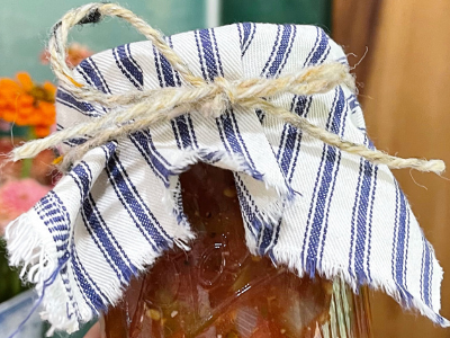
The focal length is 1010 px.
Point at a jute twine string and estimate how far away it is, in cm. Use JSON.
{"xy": [189, 99], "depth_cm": 29.7}
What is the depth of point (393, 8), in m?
0.571
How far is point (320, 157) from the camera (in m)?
0.321
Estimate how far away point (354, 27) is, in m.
0.576
